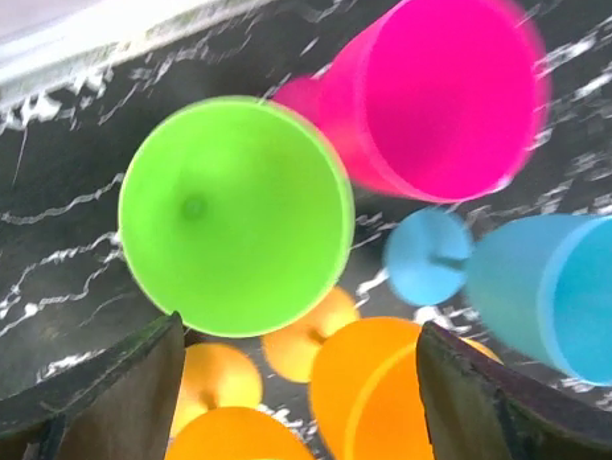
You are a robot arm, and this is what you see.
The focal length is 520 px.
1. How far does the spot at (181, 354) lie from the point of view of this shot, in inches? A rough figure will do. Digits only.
6
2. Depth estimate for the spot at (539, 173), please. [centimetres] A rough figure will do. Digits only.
42
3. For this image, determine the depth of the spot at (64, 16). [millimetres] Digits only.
317
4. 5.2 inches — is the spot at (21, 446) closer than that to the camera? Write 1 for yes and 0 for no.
1
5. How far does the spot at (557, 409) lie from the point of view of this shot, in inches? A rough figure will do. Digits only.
3
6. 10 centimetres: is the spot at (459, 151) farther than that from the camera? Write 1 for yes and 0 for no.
1
